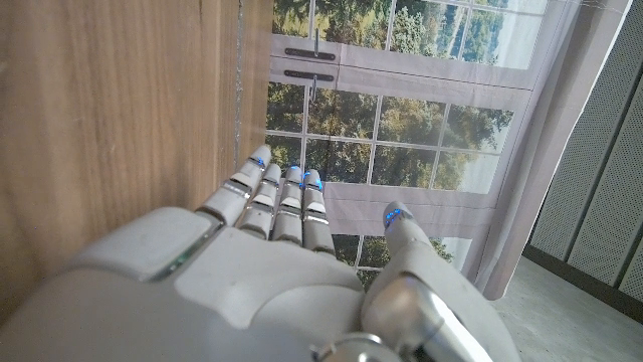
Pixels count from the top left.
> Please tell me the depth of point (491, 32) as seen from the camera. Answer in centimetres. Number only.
57.5
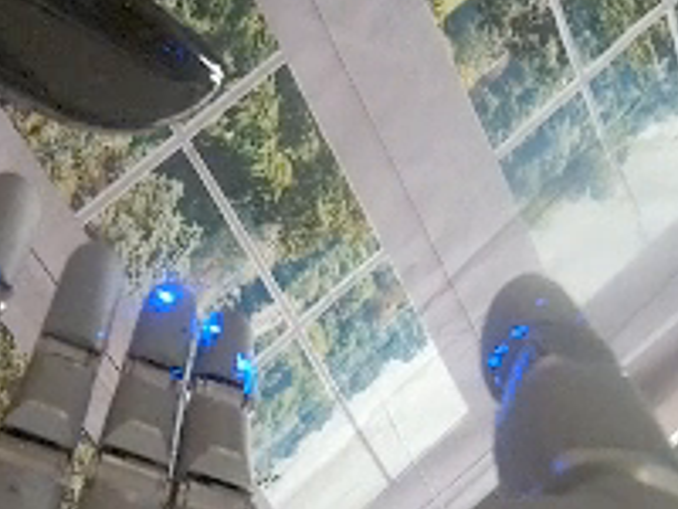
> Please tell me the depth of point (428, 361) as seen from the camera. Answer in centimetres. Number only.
80.4
